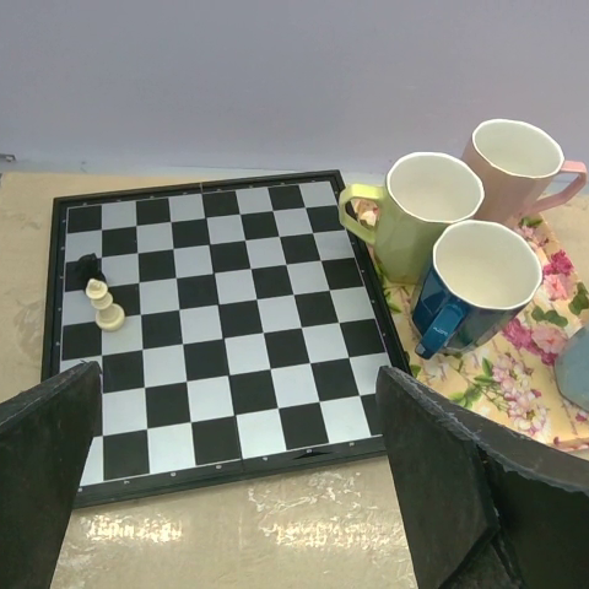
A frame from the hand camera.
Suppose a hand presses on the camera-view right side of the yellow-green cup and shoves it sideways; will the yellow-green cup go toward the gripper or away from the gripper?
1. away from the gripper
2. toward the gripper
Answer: 2.
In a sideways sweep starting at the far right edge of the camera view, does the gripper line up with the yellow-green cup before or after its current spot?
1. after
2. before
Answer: 2.
